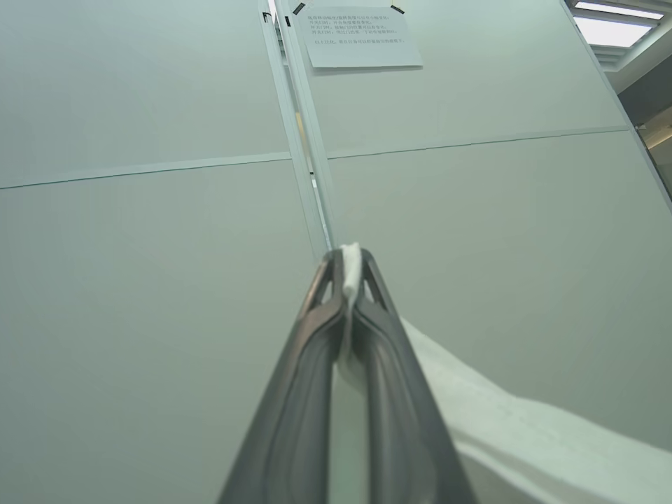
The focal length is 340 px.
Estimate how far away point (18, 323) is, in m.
0.499
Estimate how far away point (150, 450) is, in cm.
49.3
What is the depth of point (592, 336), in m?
0.708
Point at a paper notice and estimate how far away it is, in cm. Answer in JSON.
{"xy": [361, 38], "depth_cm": 75.6}
